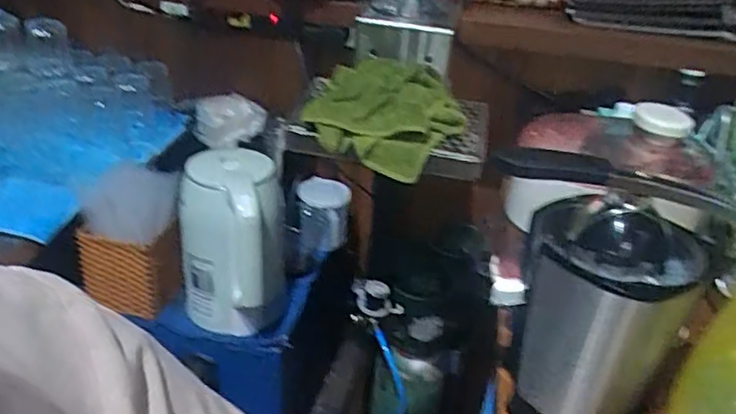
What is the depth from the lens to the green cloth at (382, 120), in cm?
70.0
